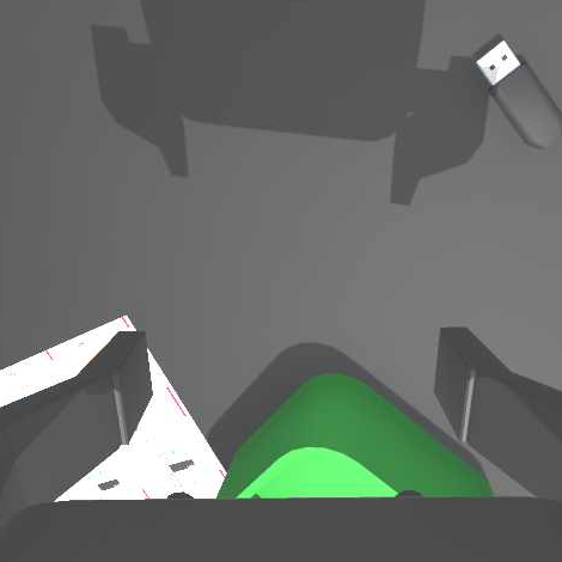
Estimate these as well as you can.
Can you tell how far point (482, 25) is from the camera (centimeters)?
17.5
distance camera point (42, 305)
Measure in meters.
0.291
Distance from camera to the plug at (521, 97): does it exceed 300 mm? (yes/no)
No
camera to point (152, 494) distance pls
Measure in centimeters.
33.5
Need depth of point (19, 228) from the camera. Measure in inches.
10.7
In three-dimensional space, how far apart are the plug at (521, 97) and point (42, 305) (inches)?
11.5
